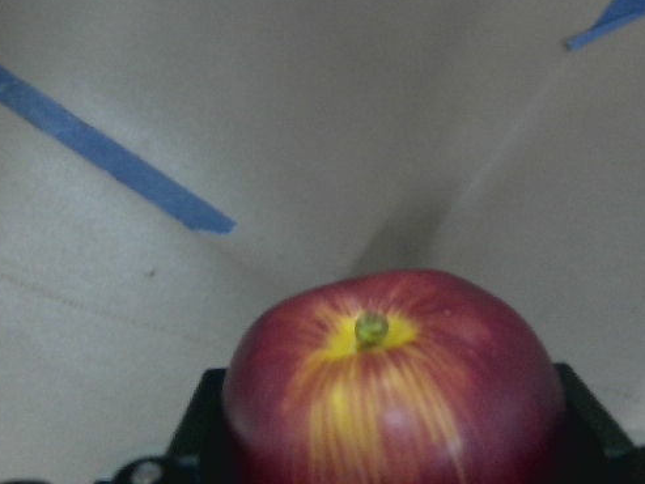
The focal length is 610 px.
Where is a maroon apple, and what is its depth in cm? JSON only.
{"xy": [398, 376], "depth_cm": 11.9}
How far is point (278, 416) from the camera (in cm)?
12.0
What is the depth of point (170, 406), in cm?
19.7
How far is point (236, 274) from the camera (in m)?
0.187
